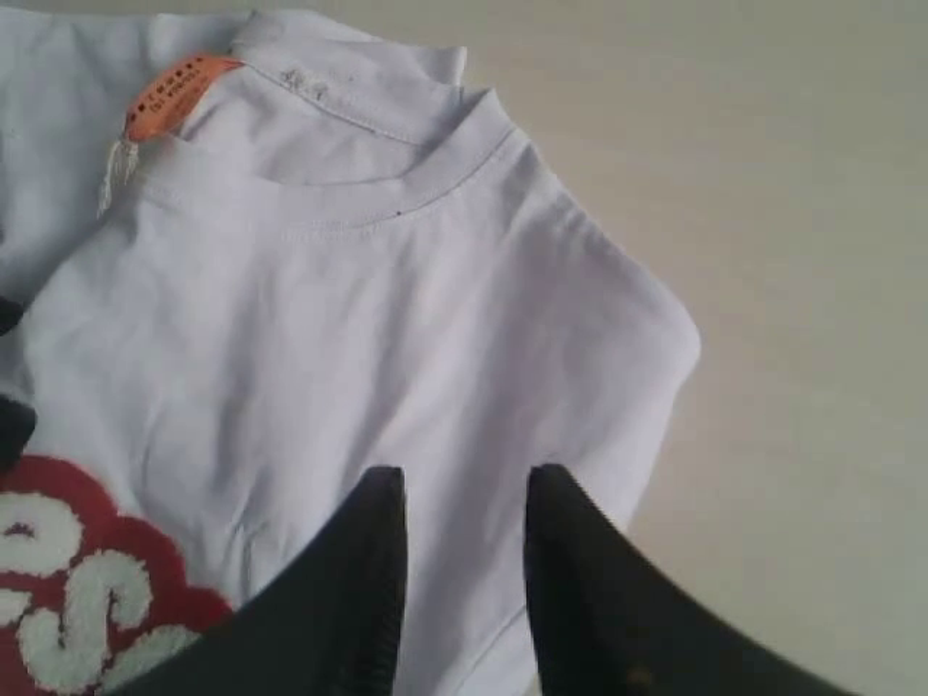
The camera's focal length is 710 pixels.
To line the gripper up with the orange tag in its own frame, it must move 0.055 m up.
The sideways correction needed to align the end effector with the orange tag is 0.119 m left.
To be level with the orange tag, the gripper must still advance 0.208 m.
